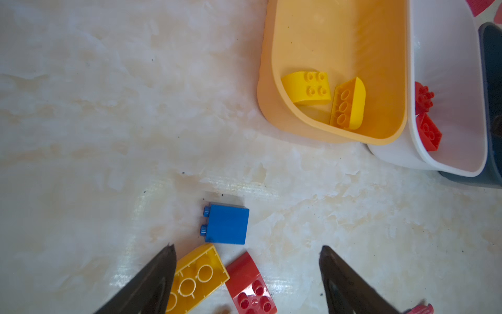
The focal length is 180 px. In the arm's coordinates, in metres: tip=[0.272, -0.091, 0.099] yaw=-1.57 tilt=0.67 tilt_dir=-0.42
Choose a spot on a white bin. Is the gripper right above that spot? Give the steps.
White bin: pixel (445, 40)
Spot straight below the gripper: (220, 223)
Offset right in the image: about 0.355 m
Offset up in the image: about 0.243 m
Image right, in the arm's axes = (cos(yaw), sin(yaw)) = (cos(-1.57), sin(-1.57)) = (0.001, -1.000)
Image up, in the arm's axes = (-sin(yaw), cos(yaw)) = (1.000, 0.001)
Move = offset right * image right + offset up * image up = 0.355 * (0.001, -1.000) + 0.243 * (1.000, 0.001) = (0.243, -0.355) m
Goal = tip + move = (0.272, -0.091) + (0.243, -0.355) = (0.515, -0.446) m
Distance to move = sqrt(0.243^2 + (-0.355)^2) = 0.430 m
Lined up (within 0.02 m)? 0.430 >= 0.02, so no
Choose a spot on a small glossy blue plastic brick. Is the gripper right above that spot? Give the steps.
Small glossy blue plastic brick: pixel (225, 229)
Spot straight below the gripper: (220, 223)
Offset right in the image: about 0.004 m
Offset up in the image: about -0.006 m
Image right, in the arm's axes = (cos(yaw), sin(yaw)) = (cos(-1.57), sin(-1.57)) = (0.001, -1.000)
Image up, in the arm's axes = (-sin(yaw), cos(yaw)) = (1.000, 0.001)
Move = offset right * image right + offset up * image up = 0.004 * (0.001, -1.000) + (-0.006) * (1.000, 0.001) = (-0.006, -0.004) m
Goal = tip + move = (0.272, -0.091) + (-0.006, -0.004) = (0.266, -0.095) m
Distance to move = sqrt((-0.006)^2 + (-0.004)^2) = 0.007 m
Lined up (within 0.02 m)? 0.007 < 0.02, so yes
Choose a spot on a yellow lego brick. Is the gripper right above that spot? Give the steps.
Yellow lego brick: pixel (201, 274)
Spot straight below the gripper: (220, 223)
Offset right in the image: about -0.017 m
Offset up in the image: about -0.038 m
Image right, in the arm's axes = (cos(yaw), sin(yaw)) = (cos(-1.57), sin(-1.57)) = (0.001, -1.000)
Image up, in the arm's axes = (-sin(yaw), cos(yaw)) = (1.000, 0.001)
Move = offset right * image right + offset up * image up = -0.017 * (0.001, -1.000) + (-0.038) * (1.000, 0.001) = (-0.038, 0.017) m
Goal = tip + move = (0.272, -0.091) + (-0.038, 0.017) = (0.234, -0.074) m
Distance to move = sqrt((-0.038)^2 + 0.017^2) = 0.042 m
Lined up (within 0.02 m)? 0.042 >= 0.02, so no
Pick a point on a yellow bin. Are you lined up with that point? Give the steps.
Yellow bin: pixel (346, 38)
Spot straight below the gripper: (220, 223)
Offset right in the image: about 0.179 m
Offset up in the image: about 0.227 m
Image right, in the arm's axes = (cos(yaw), sin(yaw)) = (cos(-1.57), sin(-1.57)) = (0.001, -1.000)
Image up, in the arm's axes = (-sin(yaw), cos(yaw)) = (1.000, 0.001)
Move = offset right * image right + offset up * image up = 0.179 * (0.001, -1.000) + 0.227 * (1.000, 0.001) = (0.227, -0.179) m
Goal = tip + move = (0.272, -0.091) + (0.227, -0.179) = (0.499, -0.270) m
Distance to move = sqrt(0.227^2 + (-0.179)^2) = 0.289 m
Lined up (within 0.02 m)? 0.289 >= 0.02, so no
